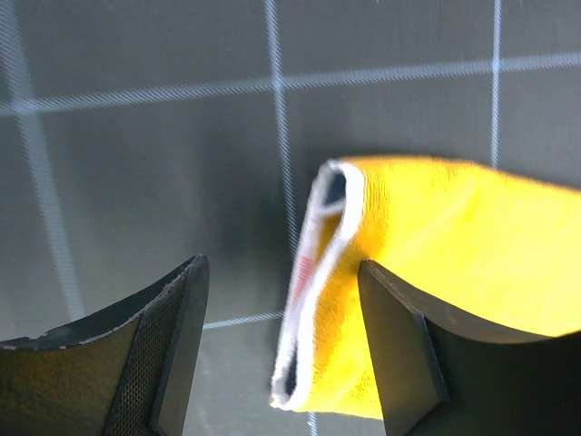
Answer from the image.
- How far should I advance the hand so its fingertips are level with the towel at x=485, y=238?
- 13 mm
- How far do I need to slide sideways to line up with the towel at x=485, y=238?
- 90 mm to the right
